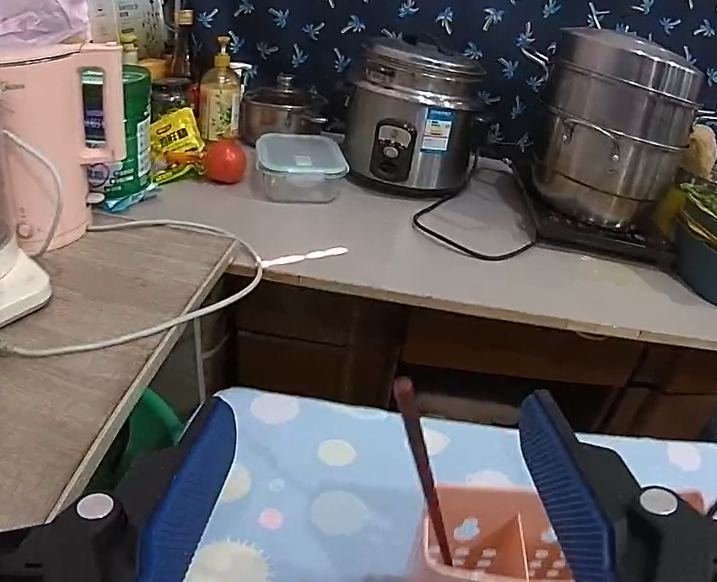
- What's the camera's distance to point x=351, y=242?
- Estimated at 751 mm.
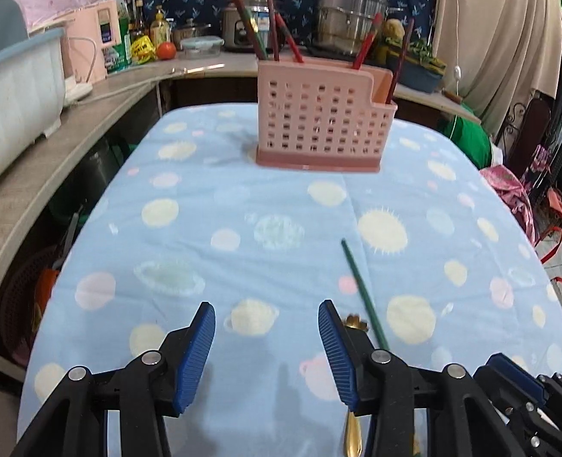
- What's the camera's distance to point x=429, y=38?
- Estimated at 873 mm.
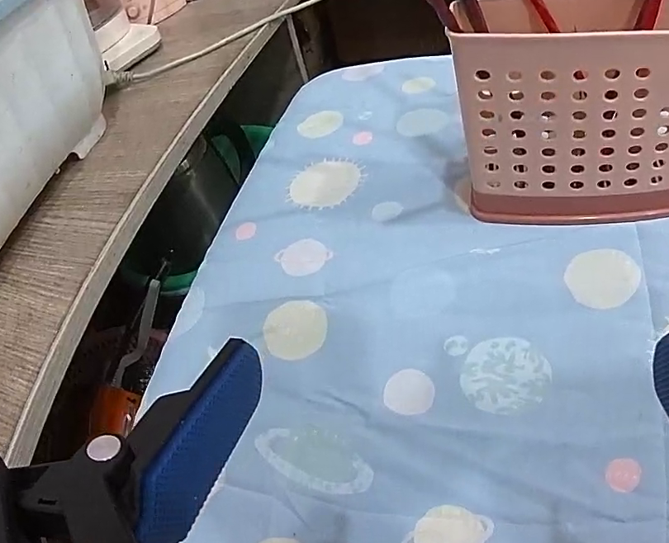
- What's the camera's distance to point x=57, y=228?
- Estimated at 379 mm.
